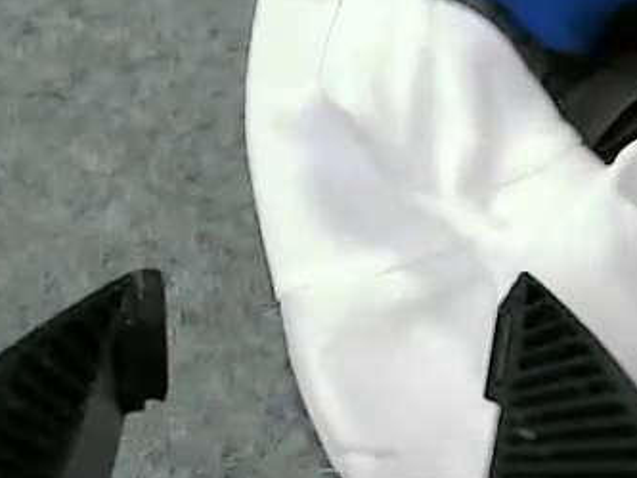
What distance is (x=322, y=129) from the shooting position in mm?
180

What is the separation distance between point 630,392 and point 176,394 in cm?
9.8

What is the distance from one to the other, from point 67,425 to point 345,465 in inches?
3.33

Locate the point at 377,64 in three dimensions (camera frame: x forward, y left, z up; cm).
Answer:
(17.7, -1.2, 3.5)

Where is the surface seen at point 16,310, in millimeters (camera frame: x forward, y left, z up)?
(181, 64, -16)

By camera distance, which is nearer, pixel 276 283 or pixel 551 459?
pixel 551 459

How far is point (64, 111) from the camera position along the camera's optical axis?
189mm

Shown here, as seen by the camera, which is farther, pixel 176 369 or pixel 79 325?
pixel 176 369

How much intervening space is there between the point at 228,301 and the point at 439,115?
57mm

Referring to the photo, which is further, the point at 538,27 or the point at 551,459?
the point at 538,27

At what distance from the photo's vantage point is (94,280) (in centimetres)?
18.3

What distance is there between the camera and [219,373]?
0.595ft

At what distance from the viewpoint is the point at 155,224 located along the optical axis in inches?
7.30

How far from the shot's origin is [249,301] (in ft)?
0.604

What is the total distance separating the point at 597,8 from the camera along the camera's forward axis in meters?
0.182

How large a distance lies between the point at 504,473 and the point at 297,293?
89 millimetres

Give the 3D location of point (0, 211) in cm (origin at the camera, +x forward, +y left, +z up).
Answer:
(18.4, 6.9, 0.6)

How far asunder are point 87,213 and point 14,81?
0.036m

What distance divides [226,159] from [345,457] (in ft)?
0.214

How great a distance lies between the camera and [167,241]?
0.185 meters

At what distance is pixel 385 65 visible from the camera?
0.176 metres
